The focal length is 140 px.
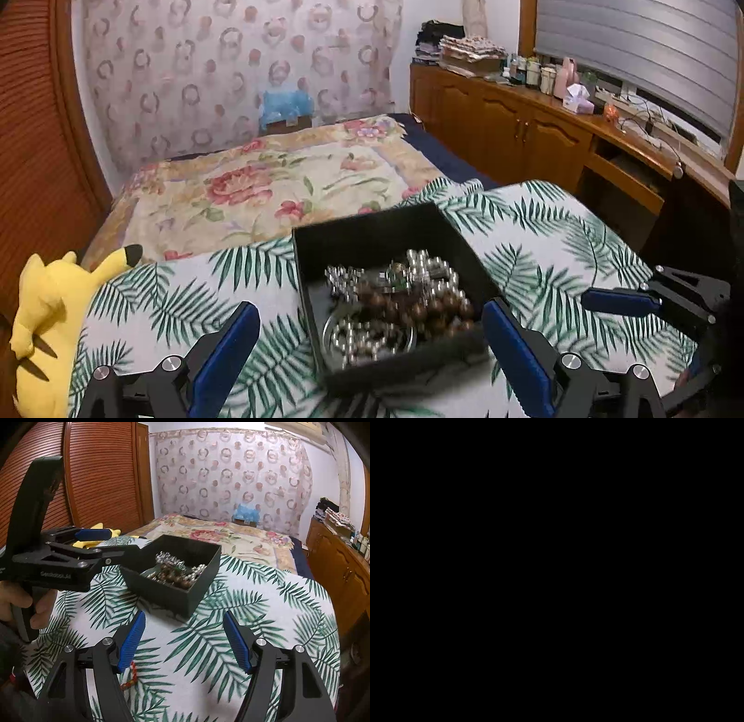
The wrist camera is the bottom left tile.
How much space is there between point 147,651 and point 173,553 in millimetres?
201

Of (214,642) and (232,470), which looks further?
(232,470)

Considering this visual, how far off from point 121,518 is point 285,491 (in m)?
1.975

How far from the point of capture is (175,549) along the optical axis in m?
0.290

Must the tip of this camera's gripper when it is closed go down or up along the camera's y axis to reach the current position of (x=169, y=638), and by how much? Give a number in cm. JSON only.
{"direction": "down", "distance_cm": 4.4}

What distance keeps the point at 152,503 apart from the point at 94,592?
93.38 inches

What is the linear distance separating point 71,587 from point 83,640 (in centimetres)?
14.3

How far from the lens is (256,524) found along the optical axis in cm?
162.2

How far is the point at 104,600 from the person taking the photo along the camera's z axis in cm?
23.0

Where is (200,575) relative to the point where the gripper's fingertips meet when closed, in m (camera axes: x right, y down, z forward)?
(0.019, -0.039, 0.051)

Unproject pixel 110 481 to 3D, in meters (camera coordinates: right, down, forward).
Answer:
(-0.591, -0.770, 0.836)

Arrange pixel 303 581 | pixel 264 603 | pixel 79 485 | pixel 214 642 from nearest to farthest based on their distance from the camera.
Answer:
pixel 214 642 → pixel 264 603 → pixel 303 581 → pixel 79 485

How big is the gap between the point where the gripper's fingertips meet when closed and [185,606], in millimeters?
49

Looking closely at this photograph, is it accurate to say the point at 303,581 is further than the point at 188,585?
Yes

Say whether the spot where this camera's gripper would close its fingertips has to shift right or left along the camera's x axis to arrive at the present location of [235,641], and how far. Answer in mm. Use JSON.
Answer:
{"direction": "right", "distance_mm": 34}

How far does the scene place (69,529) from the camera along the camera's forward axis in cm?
13.9

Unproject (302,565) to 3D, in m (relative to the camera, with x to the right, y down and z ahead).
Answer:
(0.856, -0.088, 0.764)

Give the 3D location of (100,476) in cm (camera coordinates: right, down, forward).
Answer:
(-63.3, -76.4, 73.0)

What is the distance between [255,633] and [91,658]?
18.9 cm

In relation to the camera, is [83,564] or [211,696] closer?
[83,564]

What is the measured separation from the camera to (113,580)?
0.272 m

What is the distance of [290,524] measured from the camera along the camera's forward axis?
1.456 m

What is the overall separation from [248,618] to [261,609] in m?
0.032

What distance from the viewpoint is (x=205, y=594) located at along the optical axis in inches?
9.11

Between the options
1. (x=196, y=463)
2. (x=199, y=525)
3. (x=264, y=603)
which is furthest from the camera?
(x=196, y=463)

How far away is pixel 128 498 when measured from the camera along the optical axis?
3.560ft

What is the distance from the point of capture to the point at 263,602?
208 mm
